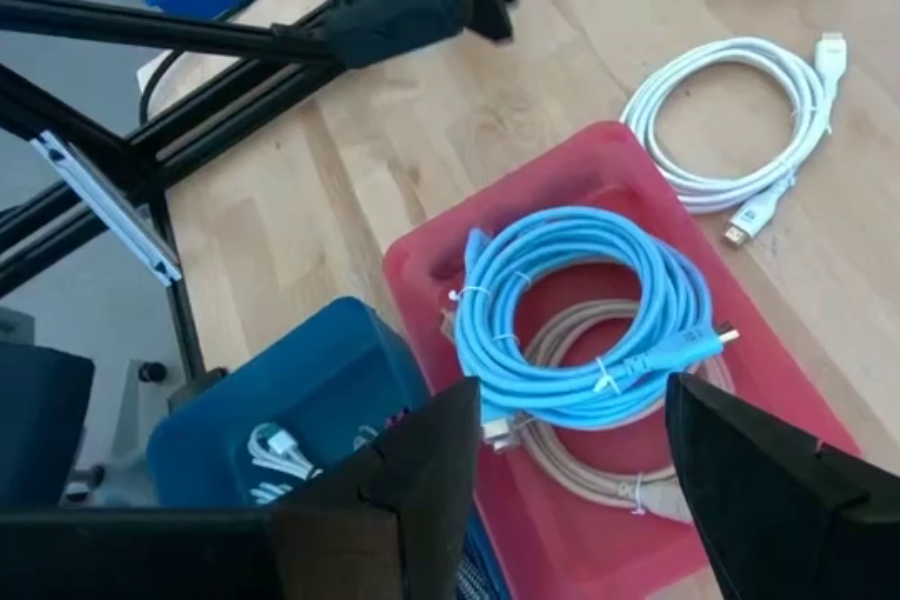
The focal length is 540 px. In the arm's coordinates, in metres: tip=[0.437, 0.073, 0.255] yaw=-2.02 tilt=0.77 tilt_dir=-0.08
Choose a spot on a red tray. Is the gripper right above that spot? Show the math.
Red tray: pixel (580, 550)
Where the gripper would land: (672, 465)
Error right in the picture ≈ -0.059 m
Error up in the picture ≈ -0.050 m
Picture right, in the arm's axes = (cos(yaw), sin(yaw)) = (cos(-2.02), sin(-2.02)) = (-0.434, -0.901)
Picture up, in the arm's axes = (-sin(yaw), cos(yaw)) = (0.901, -0.434)
Move = error right × picture right + error up × picture up = -0.059 × (-0.434, -0.901) + (-0.050) × (0.901, -0.434) = (-0.019, 0.075) m
Target = tip + move = (0.437, 0.073) + (-0.019, 0.075) = (0.418, 0.148) m
Distance to move = √((-0.019)² + 0.075²) = 0.077 m
Lined up (within 0.02 m)? 0.077 ≥ 0.02, so no
